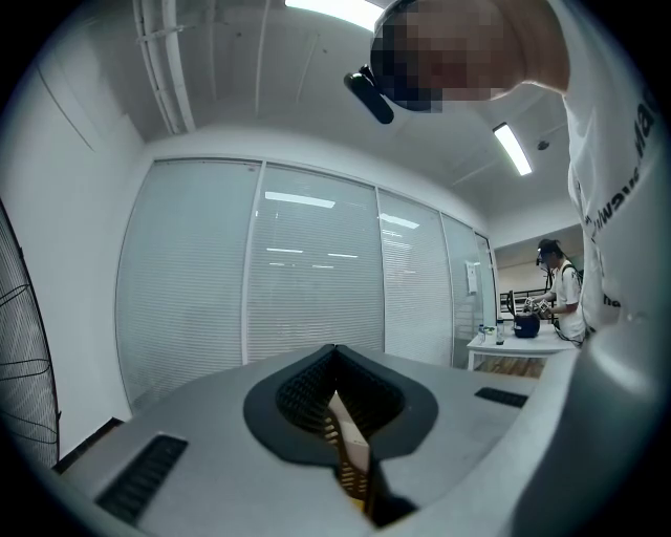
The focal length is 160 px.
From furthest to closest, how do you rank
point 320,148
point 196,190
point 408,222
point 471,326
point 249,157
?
point 471,326 > point 408,222 > point 320,148 > point 249,157 > point 196,190

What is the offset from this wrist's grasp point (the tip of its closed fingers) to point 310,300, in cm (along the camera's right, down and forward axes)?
(-19.6, 19.2, 103.1)

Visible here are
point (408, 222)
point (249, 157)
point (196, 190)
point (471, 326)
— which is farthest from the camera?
point (471, 326)

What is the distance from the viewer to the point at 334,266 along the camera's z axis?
1257 mm

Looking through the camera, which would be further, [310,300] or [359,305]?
[359,305]

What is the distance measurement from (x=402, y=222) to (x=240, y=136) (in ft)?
6.24

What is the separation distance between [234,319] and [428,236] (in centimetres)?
217.7

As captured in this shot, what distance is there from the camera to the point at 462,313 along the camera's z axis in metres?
1.93

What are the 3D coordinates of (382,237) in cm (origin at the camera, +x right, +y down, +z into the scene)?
(44.8, -29.1, 150.1)

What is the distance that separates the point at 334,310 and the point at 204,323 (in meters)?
0.94

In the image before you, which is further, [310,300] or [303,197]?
[303,197]

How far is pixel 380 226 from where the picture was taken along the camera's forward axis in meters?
1.51

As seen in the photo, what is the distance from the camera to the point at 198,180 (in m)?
0.95

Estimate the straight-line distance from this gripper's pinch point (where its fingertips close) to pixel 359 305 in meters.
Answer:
1.21

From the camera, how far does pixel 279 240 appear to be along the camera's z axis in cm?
112.7

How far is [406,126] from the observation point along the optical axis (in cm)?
191.0

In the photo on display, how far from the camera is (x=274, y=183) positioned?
118.4cm

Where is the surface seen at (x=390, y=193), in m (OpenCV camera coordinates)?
(0.622, -0.851, 1.673)

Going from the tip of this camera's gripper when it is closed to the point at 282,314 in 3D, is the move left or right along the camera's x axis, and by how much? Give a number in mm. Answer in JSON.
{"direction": "left", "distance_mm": 384}

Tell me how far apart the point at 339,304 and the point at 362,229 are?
71.2 centimetres

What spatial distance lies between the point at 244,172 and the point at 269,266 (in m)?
0.86

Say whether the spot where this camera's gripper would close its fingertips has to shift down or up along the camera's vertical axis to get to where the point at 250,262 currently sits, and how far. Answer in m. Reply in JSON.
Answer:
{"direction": "up", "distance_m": 0.085}

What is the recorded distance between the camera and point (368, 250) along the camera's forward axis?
4.623ft

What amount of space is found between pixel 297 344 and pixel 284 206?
3.478ft

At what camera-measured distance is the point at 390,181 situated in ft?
5.66

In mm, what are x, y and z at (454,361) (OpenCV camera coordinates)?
(1673, 1337, 1739)

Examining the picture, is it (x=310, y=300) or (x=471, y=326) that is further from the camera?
(x=471, y=326)
